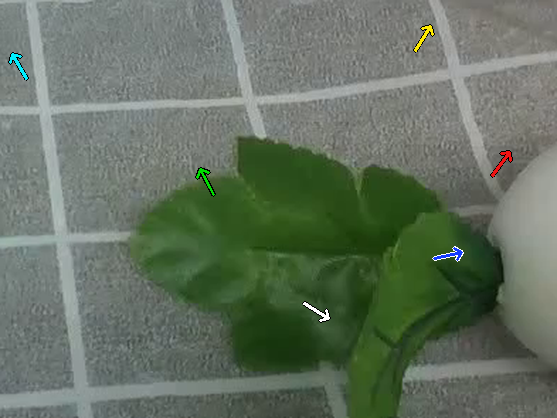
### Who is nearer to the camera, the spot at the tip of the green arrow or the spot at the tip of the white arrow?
The spot at the tip of the white arrow is nearer.

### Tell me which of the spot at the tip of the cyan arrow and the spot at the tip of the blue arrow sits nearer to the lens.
The spot at the tip of the blue arrow, by the look of it.

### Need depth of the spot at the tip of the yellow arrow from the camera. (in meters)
Approximately 0.33 m.

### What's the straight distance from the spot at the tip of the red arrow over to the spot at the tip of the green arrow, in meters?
Roughly 0.07 m in a straight line.

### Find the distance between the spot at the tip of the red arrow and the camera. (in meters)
Roughly 0.31 m from the viewpoint.

